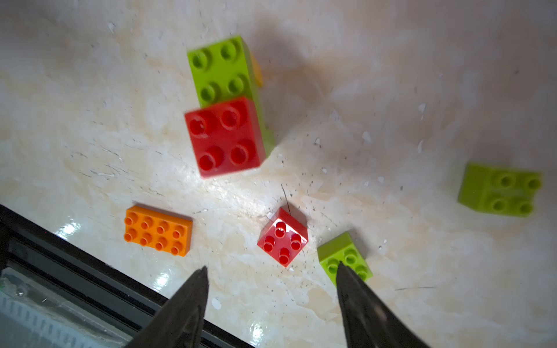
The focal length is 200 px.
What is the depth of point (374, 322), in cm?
6.3
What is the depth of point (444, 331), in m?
0.181
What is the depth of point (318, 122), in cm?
16.0
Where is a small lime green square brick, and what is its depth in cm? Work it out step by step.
Location: (337, 250)
Endpoints: (325, 272), (359, 253)
Size in the image = sqrt((359 - 325)^2 + (272 - 253)^2) = 39 px
Actual size ≈ 3.1 cm
Depth = focal length * actual size / size in the image = 200 * 3.1 / 39 = 15.9 cm
